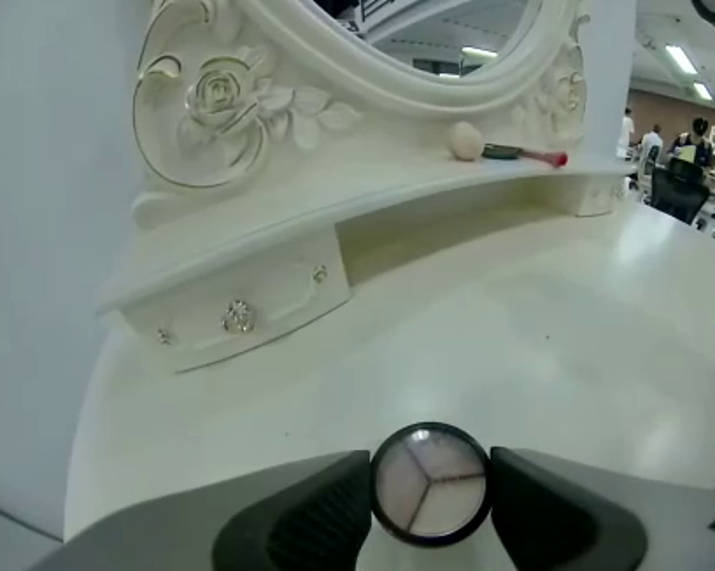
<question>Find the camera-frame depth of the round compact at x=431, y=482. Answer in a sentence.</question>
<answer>That's 74 mm.</answer>
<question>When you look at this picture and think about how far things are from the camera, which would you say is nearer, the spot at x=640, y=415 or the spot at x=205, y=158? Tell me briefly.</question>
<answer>The spot at x=640, y=415, it seems.</answer>
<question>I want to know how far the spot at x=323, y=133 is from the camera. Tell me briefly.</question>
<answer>Maybe 272 mm.</answer>
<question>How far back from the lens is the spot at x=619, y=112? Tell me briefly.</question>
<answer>Close to 441 mm.</answer>
